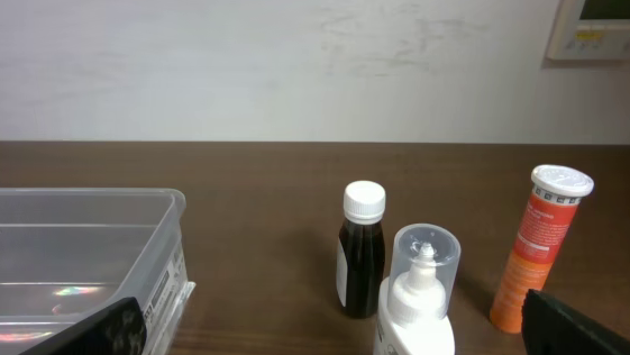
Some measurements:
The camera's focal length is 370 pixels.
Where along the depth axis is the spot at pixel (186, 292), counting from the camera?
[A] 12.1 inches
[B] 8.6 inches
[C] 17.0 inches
A

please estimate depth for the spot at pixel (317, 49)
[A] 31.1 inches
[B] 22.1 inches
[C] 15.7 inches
B

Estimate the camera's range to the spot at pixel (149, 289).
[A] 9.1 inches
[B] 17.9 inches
A

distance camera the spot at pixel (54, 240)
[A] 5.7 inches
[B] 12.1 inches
B

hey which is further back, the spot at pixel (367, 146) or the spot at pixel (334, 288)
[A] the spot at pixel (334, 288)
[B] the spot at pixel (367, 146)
B

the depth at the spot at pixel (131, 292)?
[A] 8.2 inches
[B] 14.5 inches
A

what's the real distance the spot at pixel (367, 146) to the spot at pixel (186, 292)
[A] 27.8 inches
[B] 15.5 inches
B

